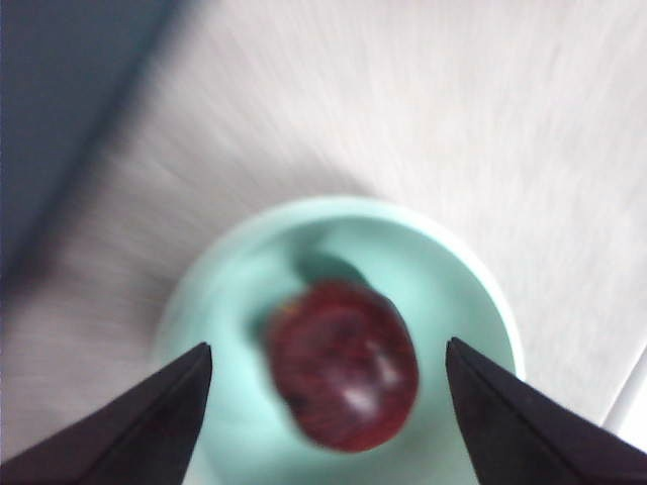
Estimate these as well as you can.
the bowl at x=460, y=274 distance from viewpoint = 6.3 inches
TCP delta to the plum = Right by 0.1 inches, down by 0.6 inches, forward by 0.7 inches
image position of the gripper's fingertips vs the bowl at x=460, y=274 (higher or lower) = Lower
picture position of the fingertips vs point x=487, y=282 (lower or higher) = Lower
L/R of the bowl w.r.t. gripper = Right
